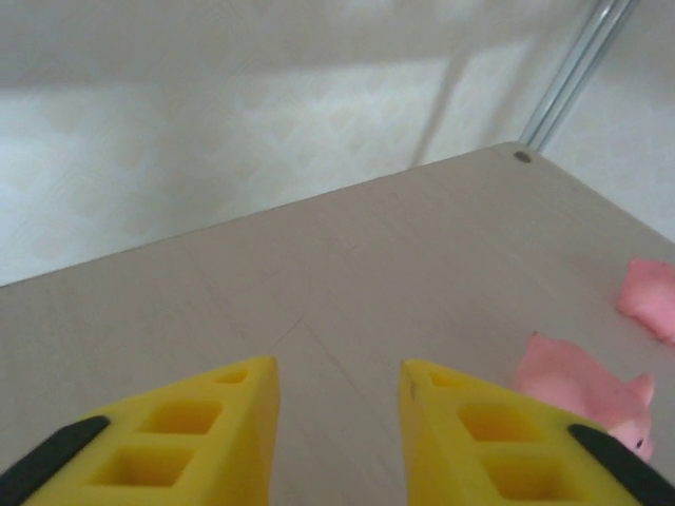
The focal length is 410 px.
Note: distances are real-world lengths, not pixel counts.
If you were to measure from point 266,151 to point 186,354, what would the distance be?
254mm

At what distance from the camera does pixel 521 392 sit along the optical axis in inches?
5.70

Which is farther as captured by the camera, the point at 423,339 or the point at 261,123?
the point at 261,123

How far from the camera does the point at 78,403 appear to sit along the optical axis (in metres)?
0.121

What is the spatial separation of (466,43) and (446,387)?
436 millimetres

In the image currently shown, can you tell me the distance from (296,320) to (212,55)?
207 mm

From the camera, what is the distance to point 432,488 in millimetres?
64

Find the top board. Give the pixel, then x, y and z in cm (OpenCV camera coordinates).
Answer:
(348, 264), at (0.6, 0.6, 18.4)

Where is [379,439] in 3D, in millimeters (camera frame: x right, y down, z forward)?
(14, 60, 132)

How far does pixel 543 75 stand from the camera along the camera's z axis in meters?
0.572

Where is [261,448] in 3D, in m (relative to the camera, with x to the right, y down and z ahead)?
(-0.014, 0.038, 0.078)

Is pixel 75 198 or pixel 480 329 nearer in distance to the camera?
pixel 480 329

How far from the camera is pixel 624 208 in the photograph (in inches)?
23.85

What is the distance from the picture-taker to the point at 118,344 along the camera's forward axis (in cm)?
13.6

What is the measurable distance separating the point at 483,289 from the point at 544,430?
134 millimetres

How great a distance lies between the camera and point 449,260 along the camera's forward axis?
0.657ft

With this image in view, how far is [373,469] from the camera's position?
125mm

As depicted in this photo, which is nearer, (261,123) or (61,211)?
(61,211)
